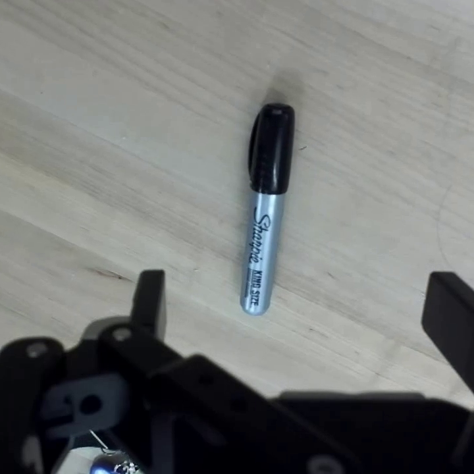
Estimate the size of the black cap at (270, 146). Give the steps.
Actual span: about 5.2 cm
Edge pixels: (266, 193), (275, 103)
Apparent span = sqrt((275 - 266)^2 + (193 - 103)^2) = 90 px
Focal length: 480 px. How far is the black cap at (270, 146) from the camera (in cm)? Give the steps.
Depth = focal length * actual span / apparent span = 480 * 5.2 / 90 = 27.7 cm
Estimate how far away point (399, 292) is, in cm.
32.1
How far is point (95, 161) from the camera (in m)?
0.322
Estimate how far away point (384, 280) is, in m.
0.320
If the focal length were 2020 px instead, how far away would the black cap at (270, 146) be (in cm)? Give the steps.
Depth = focal length * actual span / apparent span = 2020 * 5.2 / 90 = 116.7 cm
